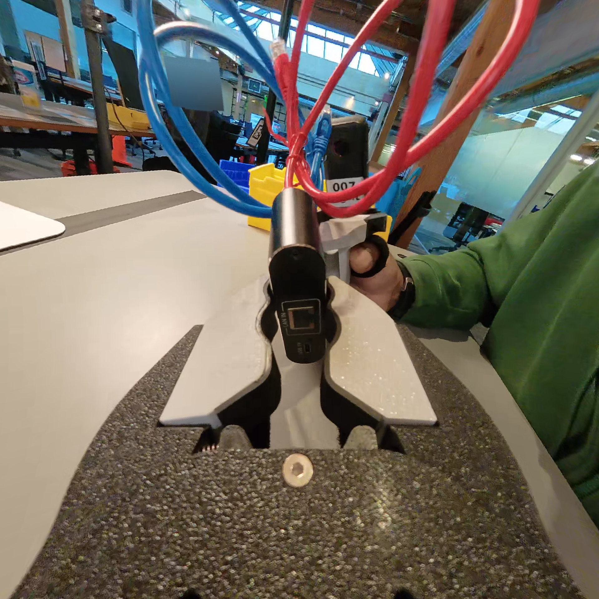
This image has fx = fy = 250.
(1) For the surface at (x=119, y=9) and the surface at (x=166, y=289), whose distance to the camera is larger?
A: the surface at (x=166, y=289)
B: the surface at (x=119, y=9)
Solution: B
(2) How far away from the viewer does the surface at (x=440, y=272) sit?
A: 35.0 centimeters
B: 3.3 centimeters
C: 7.3 centimeters
D: 16.0 centimeters
Solution: A
(3) The surface at (x=4, y=436) from the surface at (x=247, y=168), distance?
A: 140.0 centimeters
B: 56.9 centimeters
C: 36.3 centimeters
D: 89.2 centimeters
Solution: D
(4) Quick one: depth of the surface at (x=418, y=184)?
A: 158.7 centimeters
B: 284.3 centimeters
Solution: A
(5) Could you work out the distance between the surface at (x=418, y=184) and the surface at (x=119, y=9)?
A: 723.9 centimeters
B: 1110.2 centimeters
Solution: A
(6) Along the viewing direction, how far away is the surface at (x=375, y=289)?
A: 26.7 centimeters
B: 41.8 centimeters
Solution: A
